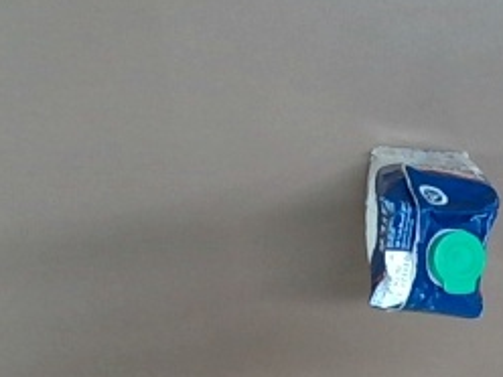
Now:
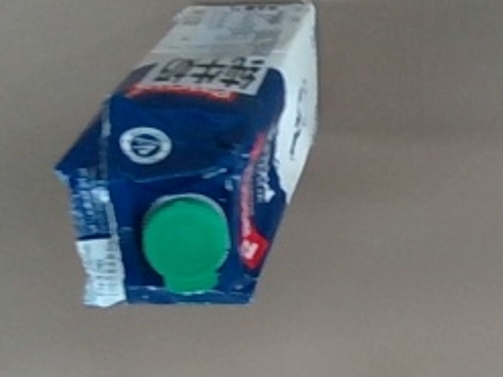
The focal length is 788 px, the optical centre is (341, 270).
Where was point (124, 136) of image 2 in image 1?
[420, 188]
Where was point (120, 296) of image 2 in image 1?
[405, 294]
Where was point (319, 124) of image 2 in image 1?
hidden
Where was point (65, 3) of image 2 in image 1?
[285, 135]
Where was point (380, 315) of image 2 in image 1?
out of view
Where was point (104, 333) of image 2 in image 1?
out of view
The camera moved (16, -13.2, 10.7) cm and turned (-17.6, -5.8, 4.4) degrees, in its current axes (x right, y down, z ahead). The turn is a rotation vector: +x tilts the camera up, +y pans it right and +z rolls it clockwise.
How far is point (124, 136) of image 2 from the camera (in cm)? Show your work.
Same point in image 1: (420, 188)
Lens distortion: small
Without the rotation = (420, 188) rotated by (17.6, 5.8, -4.4) degrees = (496, -87)
Disparity in x = 496 − 124 = 372 px
Pixels from centre = 496 − 341 = 155 px
Depth = (focal length × move right − pixels from centre × move ahead) / disparity = (788 × 16 − 155 × 10.7) / 372 = (12608 − 1658.5) / 372 = 10949.5 / 372 = 29.4 cm
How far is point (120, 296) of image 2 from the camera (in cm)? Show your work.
Same point in image 1: (405, 294)
Lens distortion: small
Without the rotation = (405, 294) rotated by (17.6, 5.8, -4.4) degrees = (483, 36)
Disparity in x = 483 − 120 = 363 px
Pixels from centre = 483 − 341 = 142 px
Depth = (focal length × move right − pixels from centre × move ahead) / disparity = (788 × 16 − 142 × 10.7) / 363 = (12608 − 1519.4) / 363 = 11088.6 / 363 = 30.5 cm
